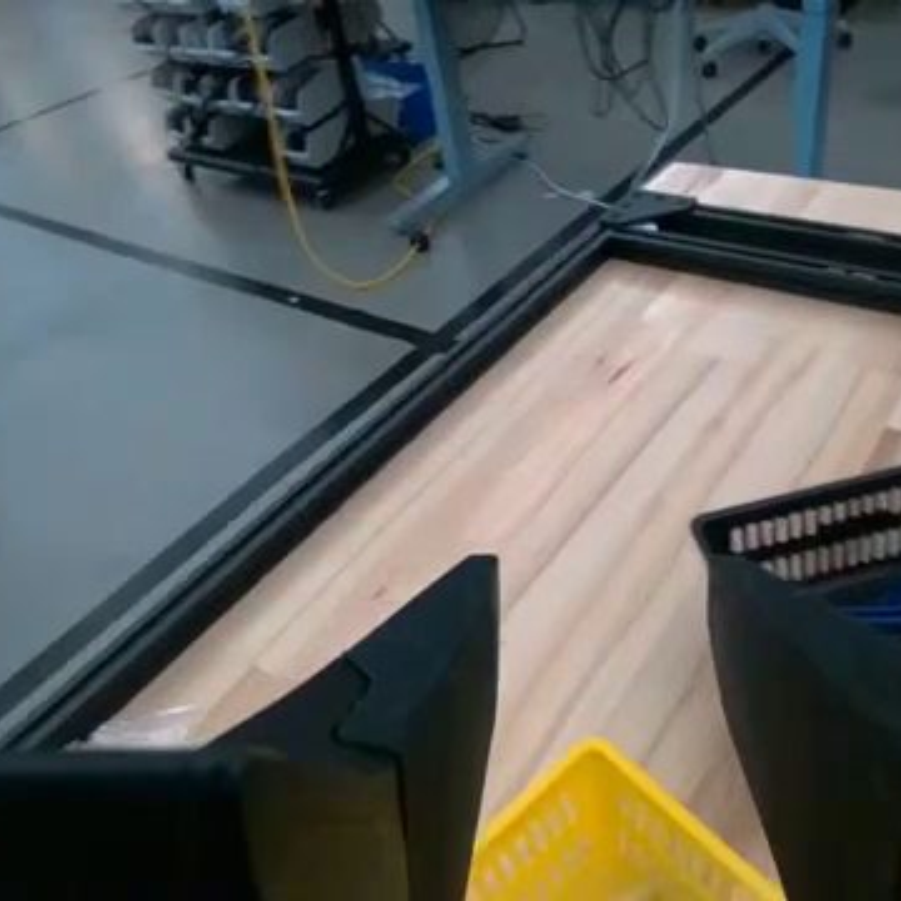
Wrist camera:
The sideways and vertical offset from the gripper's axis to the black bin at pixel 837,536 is 5.0 in to the right and 4.1 in down.
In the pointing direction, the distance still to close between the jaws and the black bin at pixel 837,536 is 9.4 in.
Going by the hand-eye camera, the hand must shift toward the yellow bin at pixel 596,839 down.
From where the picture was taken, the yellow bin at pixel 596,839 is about 11.3 in away.
